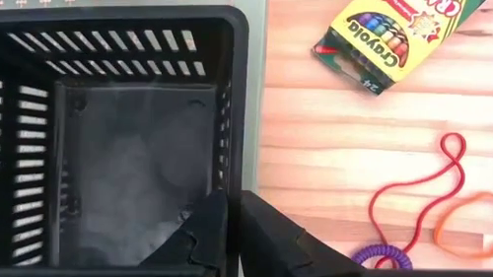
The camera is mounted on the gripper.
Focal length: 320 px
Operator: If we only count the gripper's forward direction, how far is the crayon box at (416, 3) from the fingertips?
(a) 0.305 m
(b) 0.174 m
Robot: (b)
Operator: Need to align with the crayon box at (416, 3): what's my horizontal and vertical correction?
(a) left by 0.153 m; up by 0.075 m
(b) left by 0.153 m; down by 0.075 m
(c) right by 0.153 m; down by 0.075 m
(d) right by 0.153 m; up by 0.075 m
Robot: (d)
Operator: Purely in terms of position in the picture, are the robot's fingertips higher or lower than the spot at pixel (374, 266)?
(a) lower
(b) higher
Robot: (b)
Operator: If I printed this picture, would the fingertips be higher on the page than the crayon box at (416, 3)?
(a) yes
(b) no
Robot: (b)
